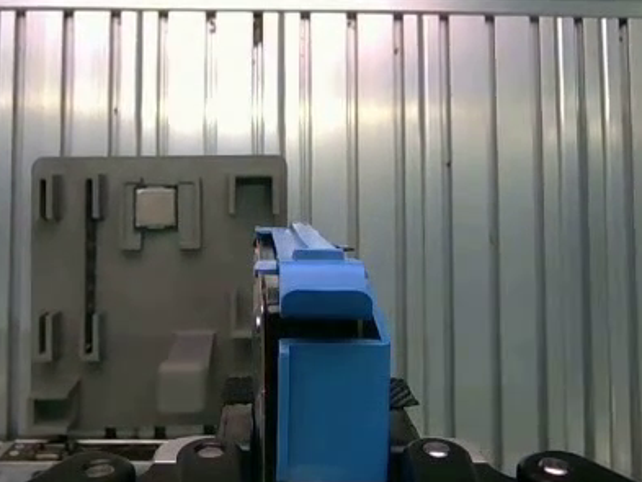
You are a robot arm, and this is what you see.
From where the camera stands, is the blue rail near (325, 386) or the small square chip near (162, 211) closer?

Closer: the blue rail

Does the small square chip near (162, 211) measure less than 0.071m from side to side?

yes

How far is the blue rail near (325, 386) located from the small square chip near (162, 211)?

~42.0cm

